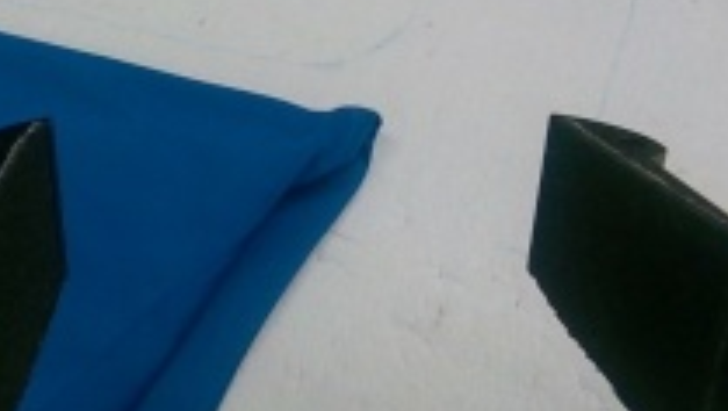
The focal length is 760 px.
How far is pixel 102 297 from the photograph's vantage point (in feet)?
0.654

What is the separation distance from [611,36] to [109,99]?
0.565 ft

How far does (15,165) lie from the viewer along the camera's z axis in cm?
8.7

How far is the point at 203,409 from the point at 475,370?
0.067 m

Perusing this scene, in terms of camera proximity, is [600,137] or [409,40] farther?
[409,40]

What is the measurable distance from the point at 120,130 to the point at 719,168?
17.7cm

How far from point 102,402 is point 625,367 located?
0.131m

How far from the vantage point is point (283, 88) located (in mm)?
263

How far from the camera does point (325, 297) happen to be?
0.685 feet

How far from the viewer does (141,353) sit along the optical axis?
191mm

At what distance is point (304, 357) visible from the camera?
0.646 feet

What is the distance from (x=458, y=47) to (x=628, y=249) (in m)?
0.188

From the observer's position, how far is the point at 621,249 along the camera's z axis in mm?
97

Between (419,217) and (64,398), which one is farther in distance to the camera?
(419,217)

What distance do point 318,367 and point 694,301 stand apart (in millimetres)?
122

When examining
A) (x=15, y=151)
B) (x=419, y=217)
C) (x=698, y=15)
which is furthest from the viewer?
(x=698, y=15)

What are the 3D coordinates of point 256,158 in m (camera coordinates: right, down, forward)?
(-0.033, -0.014, 0.223)

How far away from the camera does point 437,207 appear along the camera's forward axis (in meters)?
0.228

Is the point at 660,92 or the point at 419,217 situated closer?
the point at 419,217

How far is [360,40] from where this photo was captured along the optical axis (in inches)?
10.97

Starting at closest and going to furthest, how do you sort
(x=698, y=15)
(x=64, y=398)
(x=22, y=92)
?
(x=64, y=398)
(x=22, y=92)
(x=698, y=15)

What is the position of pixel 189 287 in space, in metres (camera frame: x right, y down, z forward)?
(-0.048, 0.022, 0.202)

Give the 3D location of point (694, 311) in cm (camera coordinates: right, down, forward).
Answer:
(3.3, 1.1, 8.6)
